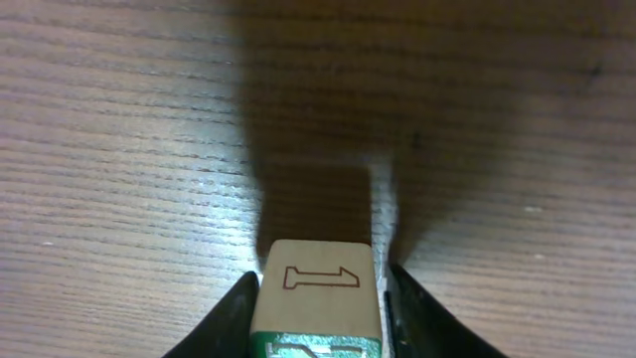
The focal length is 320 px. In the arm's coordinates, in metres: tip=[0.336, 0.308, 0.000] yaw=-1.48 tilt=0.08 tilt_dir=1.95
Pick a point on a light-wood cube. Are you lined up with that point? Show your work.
Light-wood cube: pixel (316, 313)
Going straight down, the gripper lands at: (316, 276)
Gap right in the picture ≈ 0.002 m
Gap up in the picture ≈ 0.009 m, ignoring height (the point only appears below the landing spot because of the viewpoint)
Picture right, in the arm's axes = (cos(yaw), sin(yaw)) = (cos(-1.48), sin(-1.48)) = (0.091, -0.996)
Picture up, in the arm's axes = (-sin(yaw), cos(yaw)) = (0.996, 0.091)
Move = gap right · picture right + gap up · picture up = 0.002 · (0.091, -0.996) + 0.009 · (0.996, 0.091) = (0.009, -0.001) m
New position = tip + move = (0.336, 0.308) + (0.009, -0.001) = (0.345, 0.307) m
Distance to move = √(0.009² + (-0.001)²) = 0.009 m
Lined up (within 0.02 m)? 0.009 < 0.02, so yes
